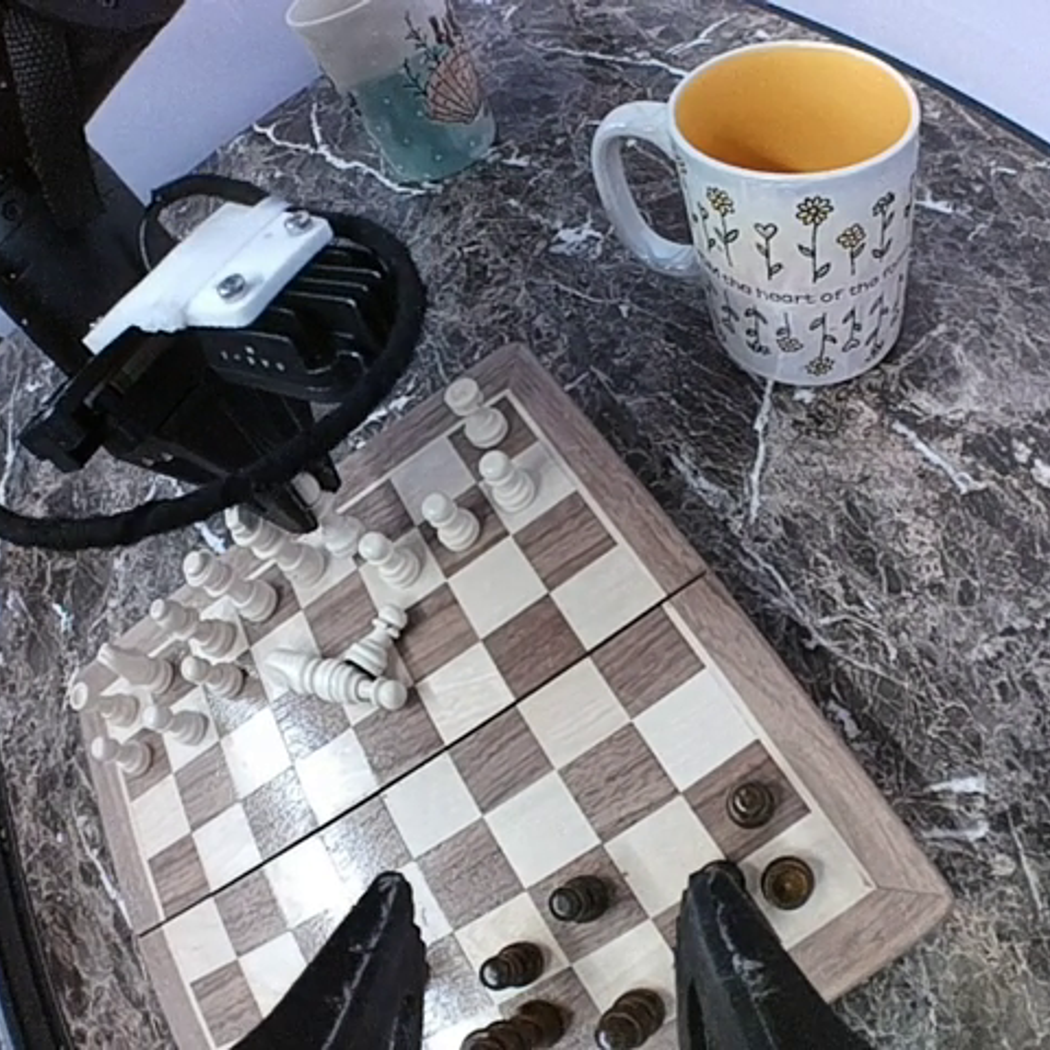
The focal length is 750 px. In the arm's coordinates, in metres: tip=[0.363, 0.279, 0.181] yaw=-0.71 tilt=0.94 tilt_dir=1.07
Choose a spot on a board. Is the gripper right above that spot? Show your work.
Board: pixel (589, 677)
Spot straight below the gripper: (675, 888)
Error right in the image ≈ -0.026 m
Error up in the image ≈ 0.074 m
Image right, in the arm's axes = (cos(yaw), sin(yaw)) = (cos(-0.71), sin(-0.71)) = (0.758, -0.652)
Image up, in the arm's axes = (-sin(yaw), cos(yaw)) = (0.652, 0.758)
Move = error right × image right + error up × image up = -0.026 × (0.758, -0.652) + 0.074 × (0.652, 0.758) = (0.029, 0.073) m
New position = tip + move = (0.363, 0.279) + (0.029, 0.073) = (0.392, 0.352) m
Length of the move = √(0.029² + 0.073²) = 0.079 m
Lined up (within 0.02 m)? 0.079 ≥ 0.02, so no
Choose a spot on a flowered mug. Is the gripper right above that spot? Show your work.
Flowered mug: pixel (788, 136)
Spot straight below the gripper: (675, 888)
Error right in the image ≈ 0.078 m
Error up in the image ≈ 0.262 m
Image right, in the arm's axes = (cos(yaw), sin(yaw)) = (cos(-0.71), sin(-0.71)) = (0.758, -0.652)
Image up, in the arm's axes = (-sin(yaw), cos(yaw)) = (0.652, 0.758)
Move = error right × image right + error up × image up = 0.078 × (0.758, -0.652) + 0.262 × (0.652, 0.758) = (0.230, 0.148) m
New position = tip + move = (0.363, 0.279) + (0.230, 0.148) = (0.593, 0.427) m
Length of the move = √(0.230² + 0.148²) = 0.274 m
Lined up (within 0.02 m)? 0.274 ≥ 0.02, so no
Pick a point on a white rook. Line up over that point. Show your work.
White rook: pixel (252, 596)
Spot straight below the gripper: (675, 888)
Error right in the image ≈ -0.168 m
Error up in the image ≈ 0.114 m
Image right, in the arm's axes = (cos(yaw), sin(yaw)) = (cos(-0.71), sin(-0.71)) = (0.758, -0.652)
Image up, in the arm's axes = (-sin(yaw), cos(yaw)) = (0.652, 0.758)
Move = error right × image right + error up × image up = -0.168 × (0.758, -0.652) + 0.114 × (0.652, 0.758) = (-0.053, 0.196) m
New position = tip + move = (0.363, 0.279) + (-0.053, 0.196) = (0.310, 0.475) m
Length of the move = √((-0.053)² + 0.196²) = 0.203 m
Lined up to begin with (within 0.02 m)? 0.203 ≥ 0.02, so no
